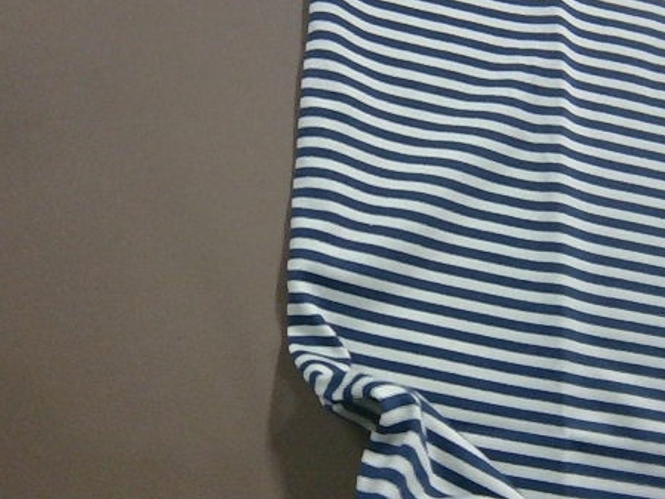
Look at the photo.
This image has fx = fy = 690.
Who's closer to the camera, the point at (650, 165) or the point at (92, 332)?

Going with the point at (92, 332).

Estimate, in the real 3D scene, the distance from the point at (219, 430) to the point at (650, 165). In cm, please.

Estimated: 15.8cm.

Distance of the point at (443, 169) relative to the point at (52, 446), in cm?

My estimate is 13.5cm.

